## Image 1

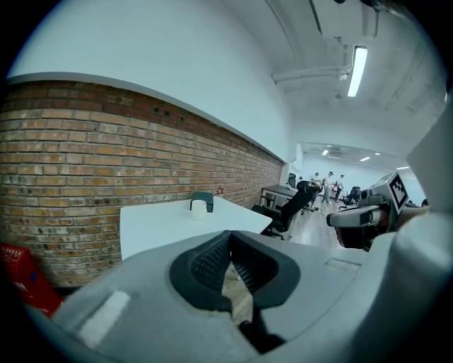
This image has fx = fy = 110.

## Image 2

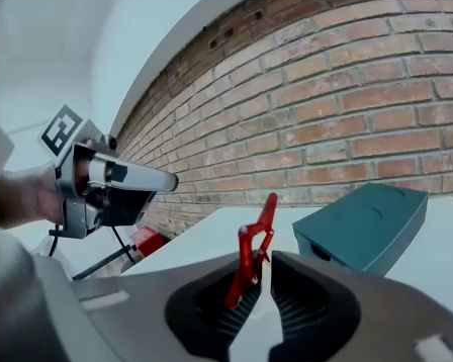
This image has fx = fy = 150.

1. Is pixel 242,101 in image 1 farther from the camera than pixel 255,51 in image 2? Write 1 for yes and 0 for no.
1
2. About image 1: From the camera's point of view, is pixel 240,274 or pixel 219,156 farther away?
pixel 219,156
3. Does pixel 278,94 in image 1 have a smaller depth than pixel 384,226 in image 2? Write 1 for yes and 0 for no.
0
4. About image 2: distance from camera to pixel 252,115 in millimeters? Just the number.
443
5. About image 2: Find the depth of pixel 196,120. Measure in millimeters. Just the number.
621
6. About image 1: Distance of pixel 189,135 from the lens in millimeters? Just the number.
759
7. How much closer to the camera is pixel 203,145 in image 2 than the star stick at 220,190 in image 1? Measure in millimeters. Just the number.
501
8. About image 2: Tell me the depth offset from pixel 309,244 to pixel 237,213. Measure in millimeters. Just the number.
359
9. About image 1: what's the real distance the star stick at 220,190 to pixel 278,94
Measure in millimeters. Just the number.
2217
